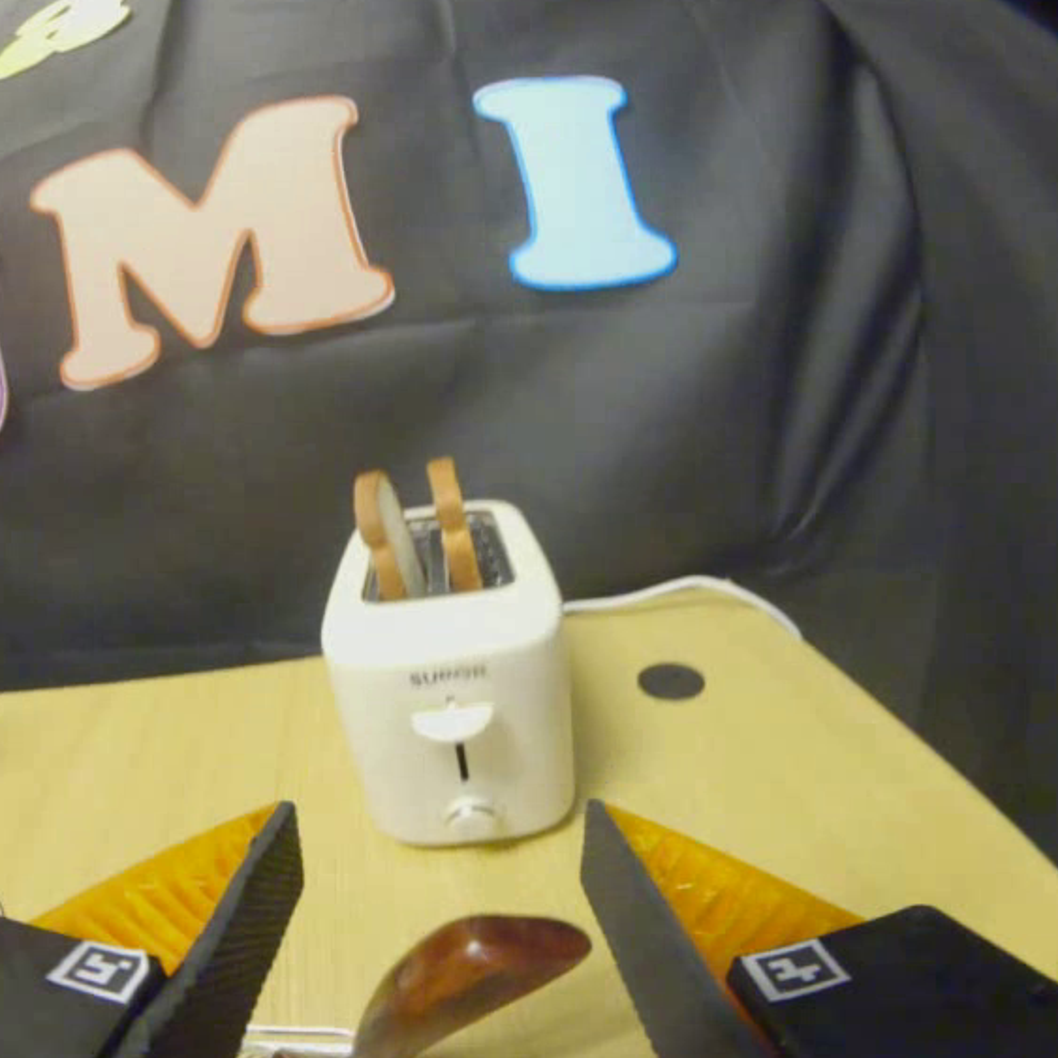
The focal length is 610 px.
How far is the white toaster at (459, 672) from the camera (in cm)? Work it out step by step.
Physical size ~ 12.2 cm
Edges: (333, 686), (567, 661)
Size in pixels = sqrt((567 - 333)**2 + (686 - 661)**2) = 235 px
Distance = focal length * physical size / size in pixels = 610 * 12.2 / 235 = 31.7 cm
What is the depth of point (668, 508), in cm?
64.6
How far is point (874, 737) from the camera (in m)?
0.37
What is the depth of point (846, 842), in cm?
29.3
